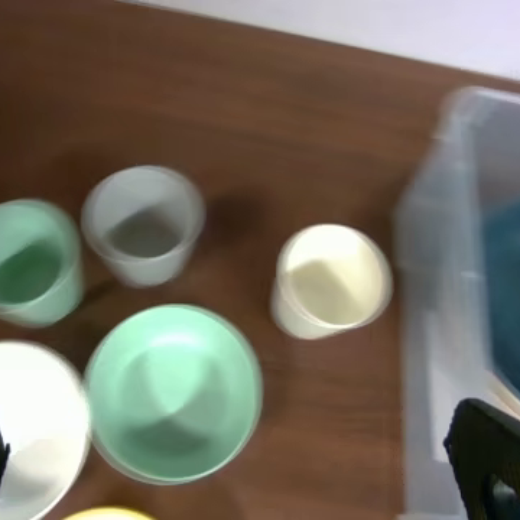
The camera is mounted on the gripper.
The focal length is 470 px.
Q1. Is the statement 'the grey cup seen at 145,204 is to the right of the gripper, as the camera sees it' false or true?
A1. False

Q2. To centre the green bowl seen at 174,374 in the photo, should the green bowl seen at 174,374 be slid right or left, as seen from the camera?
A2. Right

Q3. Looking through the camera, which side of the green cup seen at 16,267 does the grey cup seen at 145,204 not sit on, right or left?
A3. Left

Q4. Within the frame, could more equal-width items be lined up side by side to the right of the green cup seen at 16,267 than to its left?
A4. Yes

